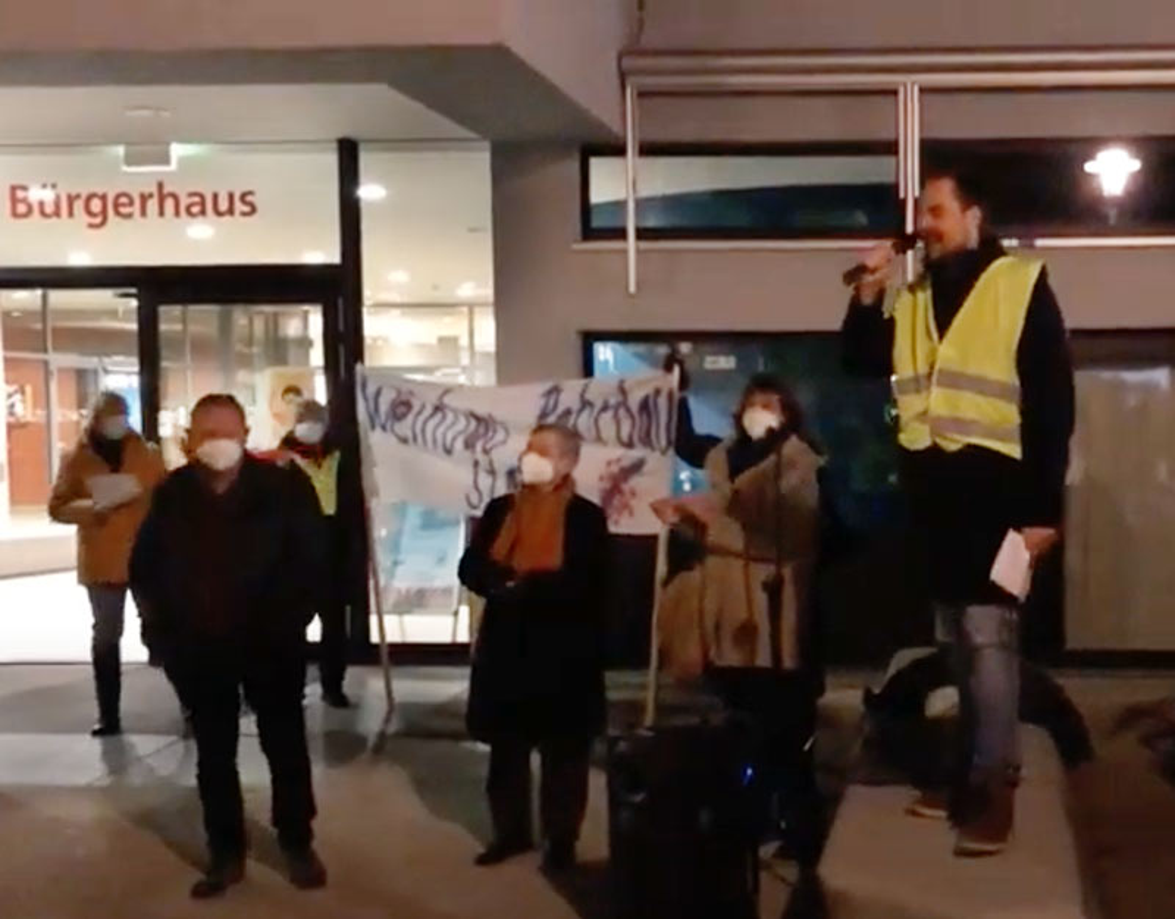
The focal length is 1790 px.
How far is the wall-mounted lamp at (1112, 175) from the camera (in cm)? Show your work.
Opposite edges: (1099, 190), (1139, 158)
True span ~ 29.3 cm
Span in the image = sqrt((1139 - 1099)**2 + (190 - 158)**2) = 51 px
Distance = focal length * true span / span in the image = 1790 * 29.3 / 51 = 1028.4 cm
